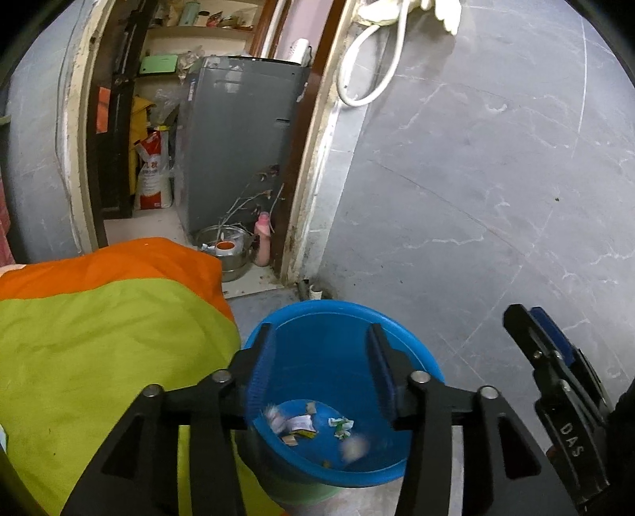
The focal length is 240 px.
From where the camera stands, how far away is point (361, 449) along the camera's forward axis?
1.205 ft

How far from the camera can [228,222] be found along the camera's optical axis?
993 mm

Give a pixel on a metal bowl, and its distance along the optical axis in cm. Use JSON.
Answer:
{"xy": [234, 270], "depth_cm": 91.6}

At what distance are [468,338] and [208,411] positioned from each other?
609mm

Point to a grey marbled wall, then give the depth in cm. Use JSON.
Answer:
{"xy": [476, 179], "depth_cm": 43.1}

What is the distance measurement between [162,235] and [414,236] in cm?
114.6

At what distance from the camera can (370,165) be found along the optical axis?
691mm

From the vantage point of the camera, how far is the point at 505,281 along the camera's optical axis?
40.9cm

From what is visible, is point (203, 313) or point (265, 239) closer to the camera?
point (203, 313)

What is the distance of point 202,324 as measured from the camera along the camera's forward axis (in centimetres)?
18.3

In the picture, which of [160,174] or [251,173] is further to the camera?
[160,174]

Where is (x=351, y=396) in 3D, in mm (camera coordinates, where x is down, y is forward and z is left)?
(259, 437, -66)

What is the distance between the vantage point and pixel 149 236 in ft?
3.373

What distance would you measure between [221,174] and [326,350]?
0.851m

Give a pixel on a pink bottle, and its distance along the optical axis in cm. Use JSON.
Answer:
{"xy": [263, 238], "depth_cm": 98.2}

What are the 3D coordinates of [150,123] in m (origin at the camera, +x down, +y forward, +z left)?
(-0.875, 1.014, 1.024)

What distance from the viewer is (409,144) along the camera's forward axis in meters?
0.559

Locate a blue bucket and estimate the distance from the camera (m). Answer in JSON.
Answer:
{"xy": [341, 308], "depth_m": 0.371}

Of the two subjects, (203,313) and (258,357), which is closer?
(258,357)

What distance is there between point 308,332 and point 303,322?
29mm

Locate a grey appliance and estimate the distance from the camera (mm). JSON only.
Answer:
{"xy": [238, 139], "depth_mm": 865}

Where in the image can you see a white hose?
[398,49]

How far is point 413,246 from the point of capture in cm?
61.4
